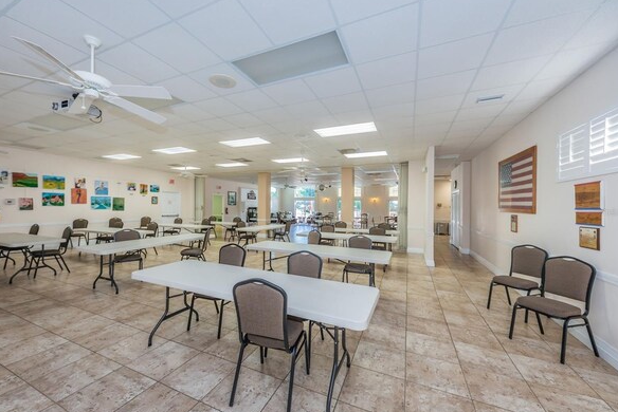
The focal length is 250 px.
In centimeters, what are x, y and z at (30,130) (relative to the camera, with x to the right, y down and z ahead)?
(-560, -151, 482)

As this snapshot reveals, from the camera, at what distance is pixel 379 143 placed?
5874mm

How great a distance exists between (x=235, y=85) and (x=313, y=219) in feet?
45.2

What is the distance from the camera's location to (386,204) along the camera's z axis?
16.5 m

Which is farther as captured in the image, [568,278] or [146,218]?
[146,218]

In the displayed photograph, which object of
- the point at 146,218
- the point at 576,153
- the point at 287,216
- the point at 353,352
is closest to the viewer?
the point at 353,352

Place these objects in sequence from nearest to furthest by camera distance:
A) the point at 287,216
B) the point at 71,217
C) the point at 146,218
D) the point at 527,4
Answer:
the point at 527,4, the point at 71,217, the point at 146,218, the point at 287,216

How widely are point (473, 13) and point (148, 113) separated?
326 cm

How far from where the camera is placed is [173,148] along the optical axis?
6.49 metres

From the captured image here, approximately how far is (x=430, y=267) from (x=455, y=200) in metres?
4.03

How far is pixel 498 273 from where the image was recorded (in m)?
5.25

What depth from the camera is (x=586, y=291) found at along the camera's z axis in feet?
8.33

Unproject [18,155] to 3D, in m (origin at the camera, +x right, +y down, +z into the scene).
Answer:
(-7.83, -1.35, 6.44)

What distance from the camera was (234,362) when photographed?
2.24 meters

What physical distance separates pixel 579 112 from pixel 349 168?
6257mm

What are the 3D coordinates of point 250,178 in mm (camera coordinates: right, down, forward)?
(-3317, -1548, 13830)

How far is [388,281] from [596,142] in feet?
11.0

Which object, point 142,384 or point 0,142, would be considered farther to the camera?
point 0,142

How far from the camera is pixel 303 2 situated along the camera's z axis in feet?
6.04

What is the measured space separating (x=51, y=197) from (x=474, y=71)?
34.2 ft

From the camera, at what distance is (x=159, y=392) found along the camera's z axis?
6.06 ft

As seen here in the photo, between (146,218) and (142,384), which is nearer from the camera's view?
(142,384)

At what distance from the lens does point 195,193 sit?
12125 mm
